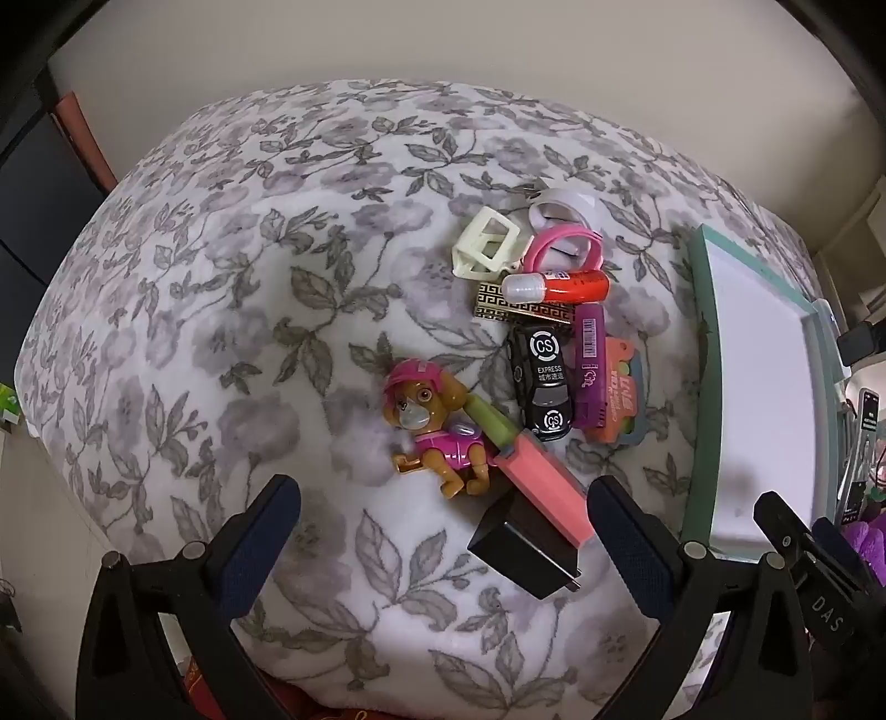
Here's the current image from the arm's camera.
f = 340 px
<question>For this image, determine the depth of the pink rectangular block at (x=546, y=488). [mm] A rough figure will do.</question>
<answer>154 mm from the camera.</answer>
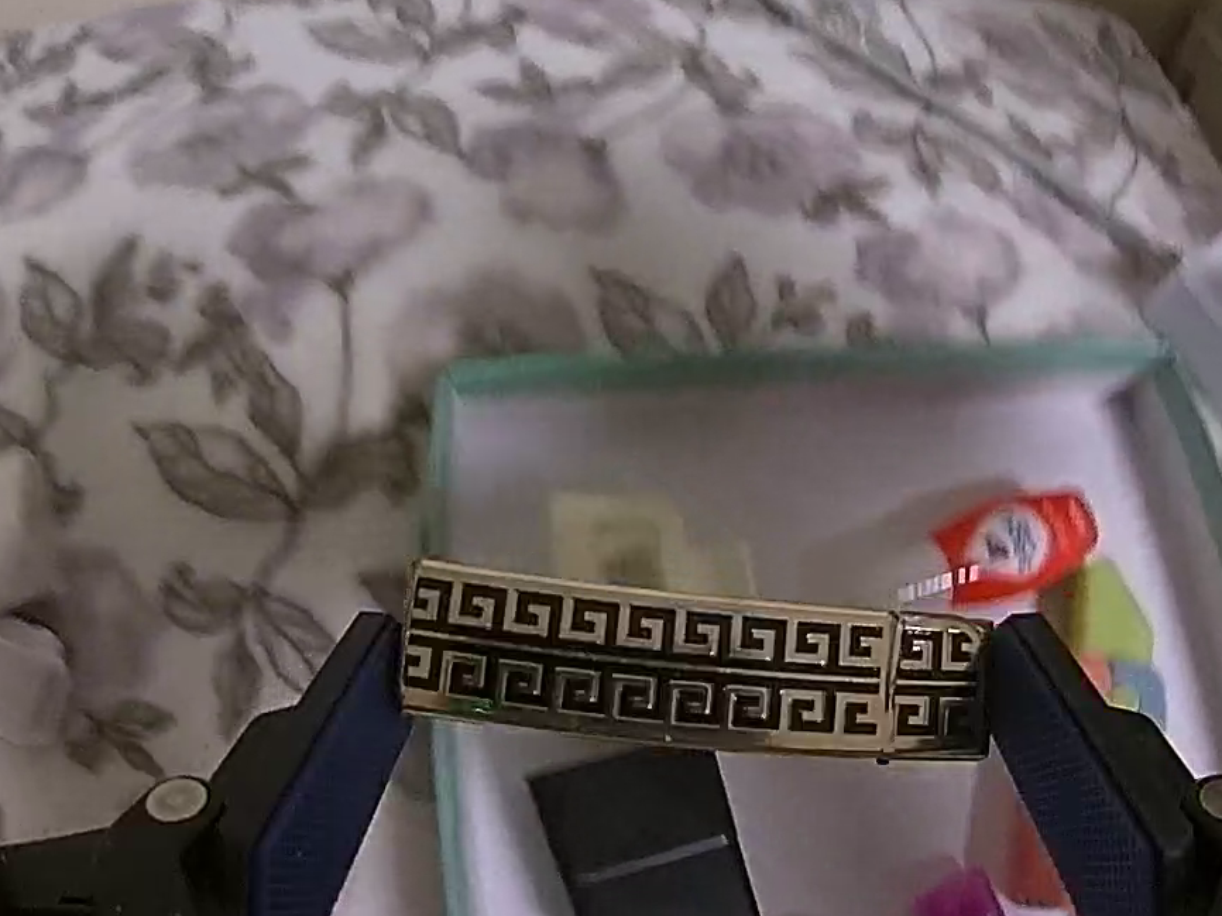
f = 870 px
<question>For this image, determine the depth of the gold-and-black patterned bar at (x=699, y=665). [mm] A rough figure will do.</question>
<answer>109 mm from the camera.</answer>
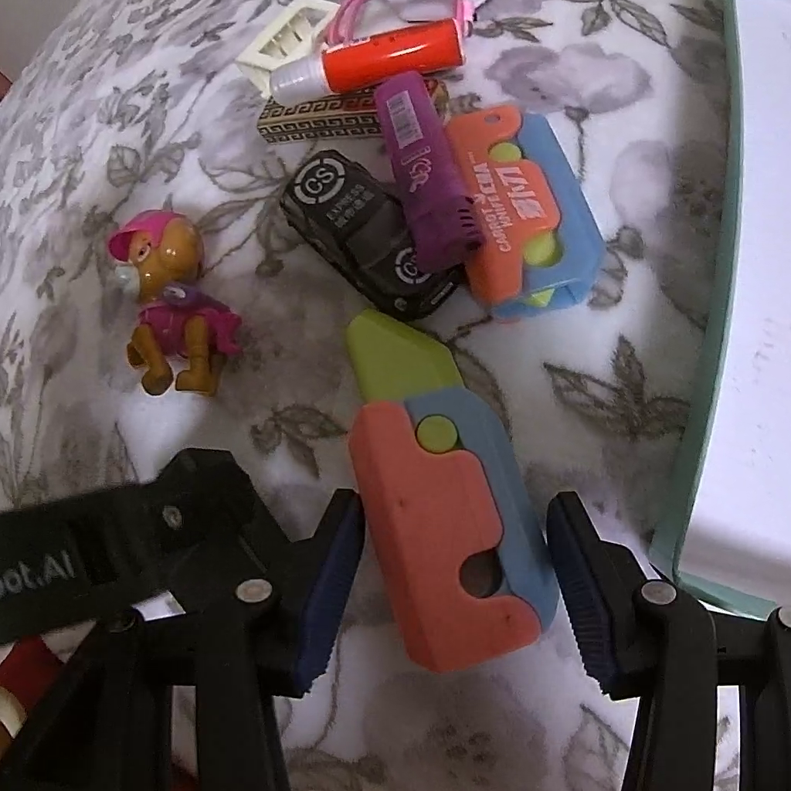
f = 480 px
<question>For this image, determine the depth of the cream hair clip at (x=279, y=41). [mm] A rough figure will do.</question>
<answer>169 mm from the camera.</answer>
